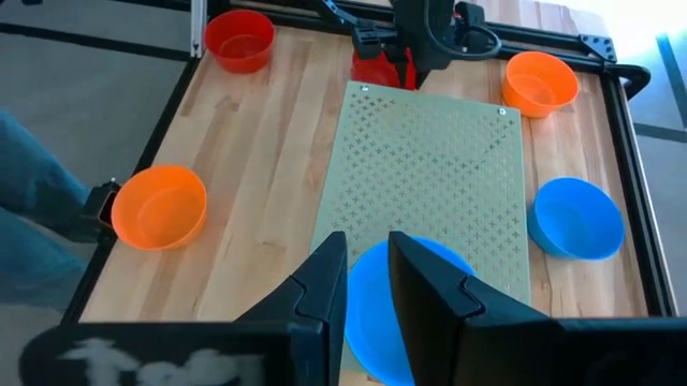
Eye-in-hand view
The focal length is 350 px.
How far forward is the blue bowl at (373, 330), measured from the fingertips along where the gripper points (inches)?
4.7 in
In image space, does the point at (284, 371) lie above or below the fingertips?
below
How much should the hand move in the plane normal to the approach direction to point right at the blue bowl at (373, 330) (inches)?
right: 0.5 in, down: 5.5 in
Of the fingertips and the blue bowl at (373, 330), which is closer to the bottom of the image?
the blue bowl at (373, 330)
